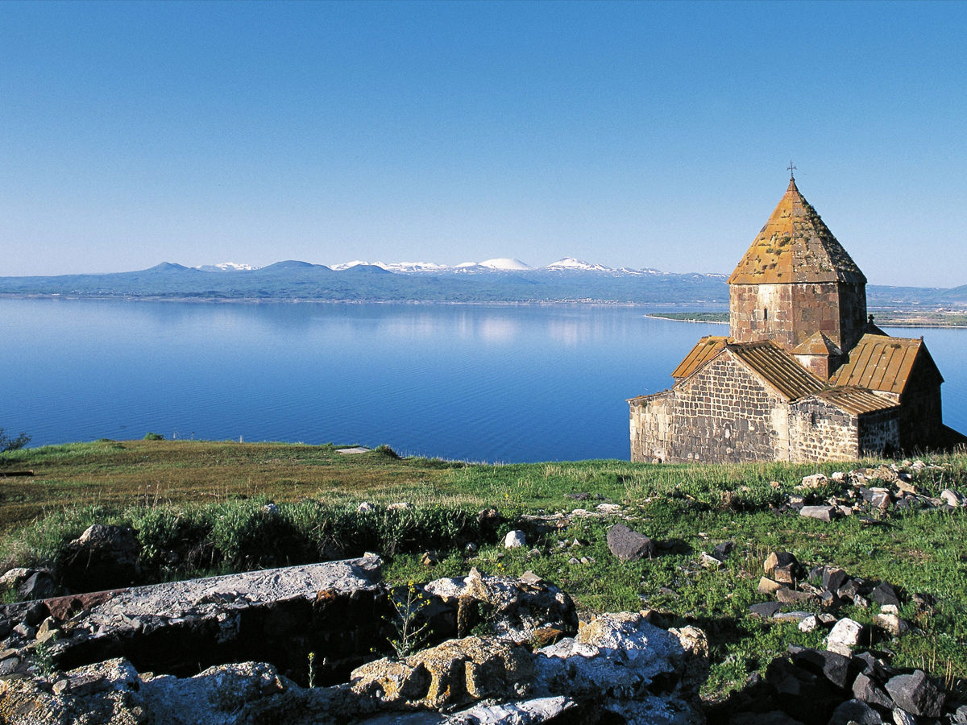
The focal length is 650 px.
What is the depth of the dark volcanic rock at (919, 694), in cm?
387.9
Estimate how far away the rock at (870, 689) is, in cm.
397.3
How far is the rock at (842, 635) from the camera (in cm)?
476.2
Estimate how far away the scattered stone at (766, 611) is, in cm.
543.0
